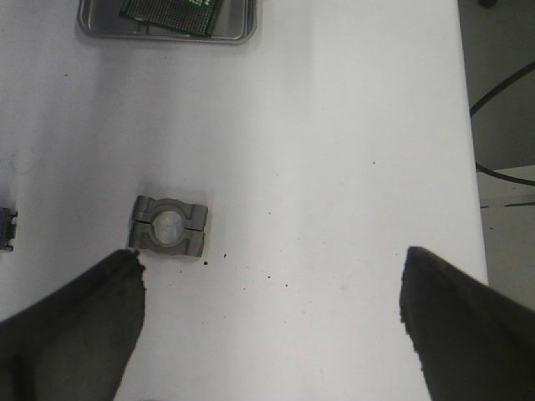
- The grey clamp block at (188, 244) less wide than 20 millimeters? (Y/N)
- N.
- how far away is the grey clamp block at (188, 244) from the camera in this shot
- 295 millimeters.
